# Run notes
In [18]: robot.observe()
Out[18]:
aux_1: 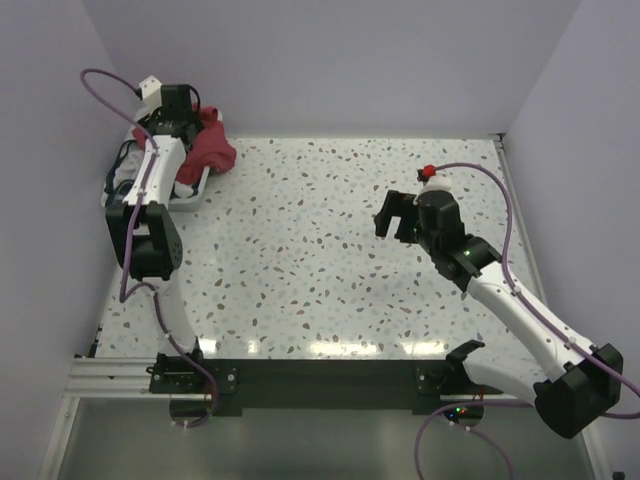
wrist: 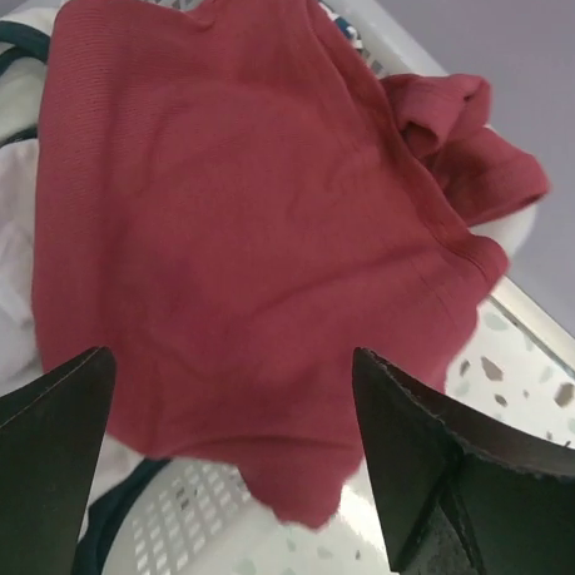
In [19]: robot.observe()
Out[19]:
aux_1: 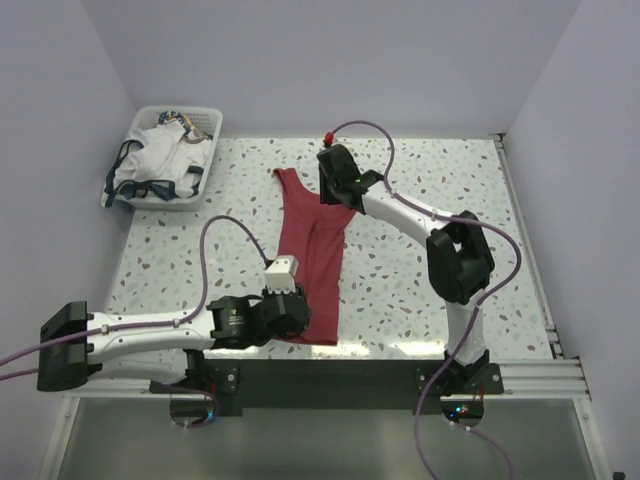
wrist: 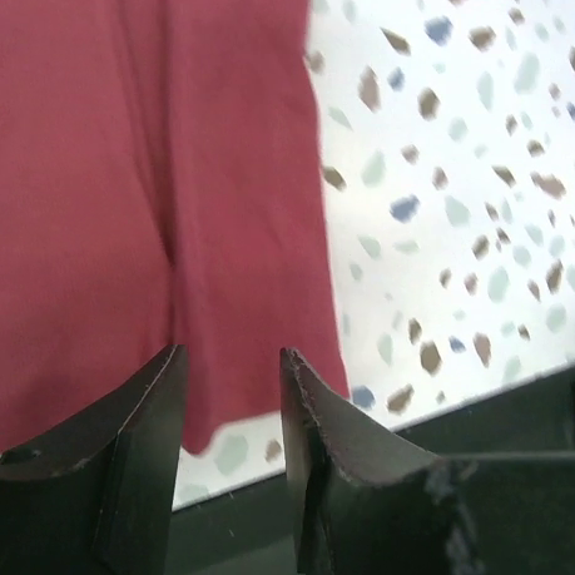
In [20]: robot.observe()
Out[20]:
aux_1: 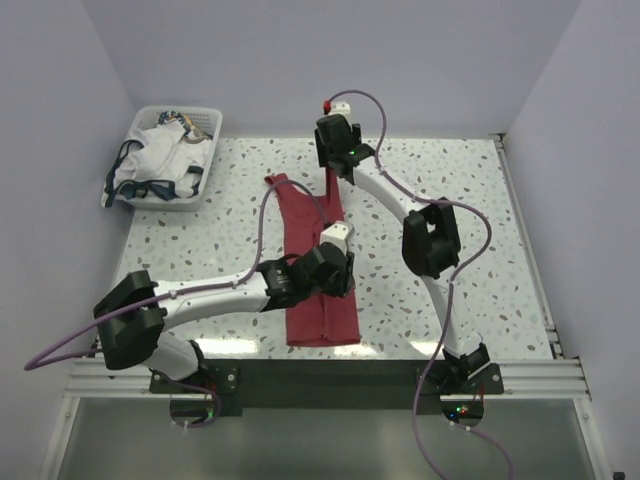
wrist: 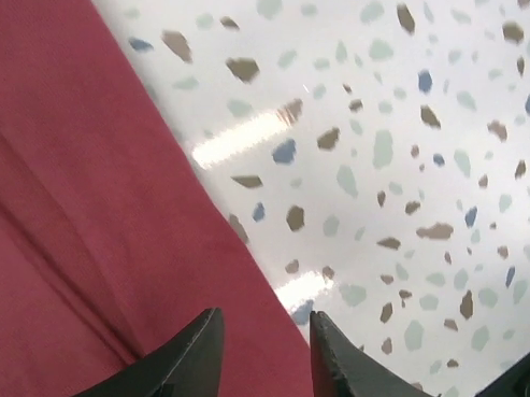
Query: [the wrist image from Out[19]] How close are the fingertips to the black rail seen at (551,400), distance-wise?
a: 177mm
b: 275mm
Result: b
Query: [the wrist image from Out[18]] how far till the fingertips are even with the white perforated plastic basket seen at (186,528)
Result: 8mm
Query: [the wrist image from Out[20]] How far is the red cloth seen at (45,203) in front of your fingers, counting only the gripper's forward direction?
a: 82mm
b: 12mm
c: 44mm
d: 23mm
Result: a
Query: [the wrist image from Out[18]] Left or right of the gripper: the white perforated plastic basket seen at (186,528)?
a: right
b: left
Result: b
